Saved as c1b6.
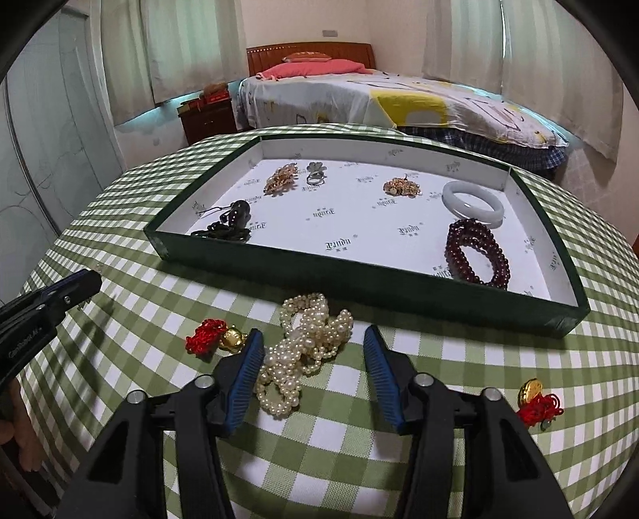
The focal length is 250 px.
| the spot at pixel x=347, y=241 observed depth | 177 millimeters. |
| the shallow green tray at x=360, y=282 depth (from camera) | 123 millimeters. |
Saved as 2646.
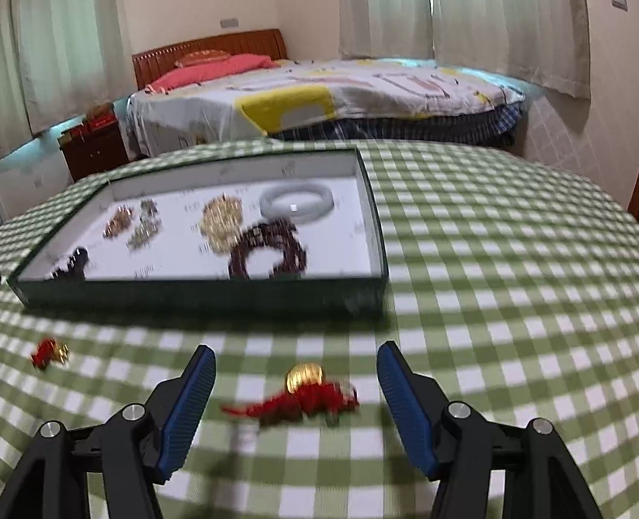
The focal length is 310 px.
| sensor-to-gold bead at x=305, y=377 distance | 145 millimeters. |
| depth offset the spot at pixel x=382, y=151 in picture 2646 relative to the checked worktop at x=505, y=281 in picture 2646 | 201 millimeters. |
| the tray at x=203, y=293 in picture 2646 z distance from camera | 166 millimeters. |
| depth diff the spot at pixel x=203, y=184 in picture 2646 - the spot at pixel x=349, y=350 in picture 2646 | 182 millimeters. |
